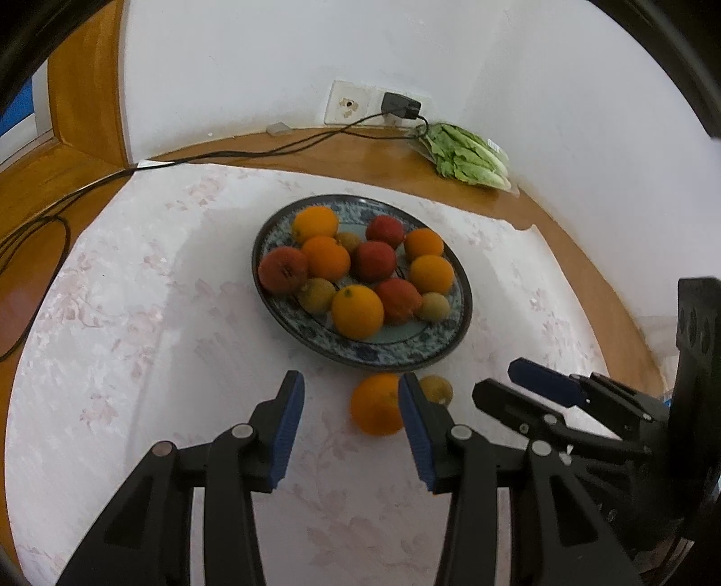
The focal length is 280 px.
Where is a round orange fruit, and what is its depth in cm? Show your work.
Location: (356, 310)
Endpoints: (332, 318), (382, 305)
Span in pixels = √((382 - 332)² + (318 - 305)²) = 52 px
Actual span ≈ 3.1 cm
Distance = focal length · actual span / span in pixels = 280 · 3.1 / 52 = 16.7 cm
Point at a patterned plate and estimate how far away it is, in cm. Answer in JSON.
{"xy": [414, 345], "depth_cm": 18.7}
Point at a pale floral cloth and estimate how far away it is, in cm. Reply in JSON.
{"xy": [153, 338], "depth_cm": 14.6}
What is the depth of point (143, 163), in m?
0.24
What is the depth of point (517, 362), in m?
0.16
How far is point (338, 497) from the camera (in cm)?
12.6
